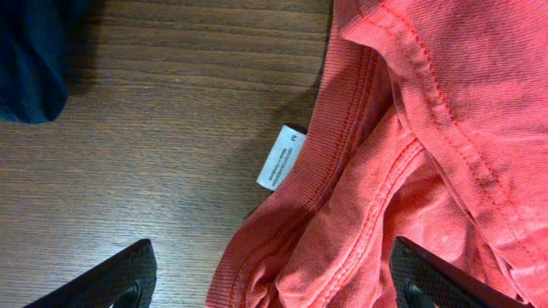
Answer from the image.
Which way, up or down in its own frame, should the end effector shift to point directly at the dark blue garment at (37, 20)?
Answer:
up
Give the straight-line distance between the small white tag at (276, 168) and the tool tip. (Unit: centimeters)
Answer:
5.3
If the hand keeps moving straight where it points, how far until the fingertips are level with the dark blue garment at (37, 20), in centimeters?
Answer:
4.5
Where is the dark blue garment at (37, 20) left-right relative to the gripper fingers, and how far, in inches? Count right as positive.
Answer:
-3.5
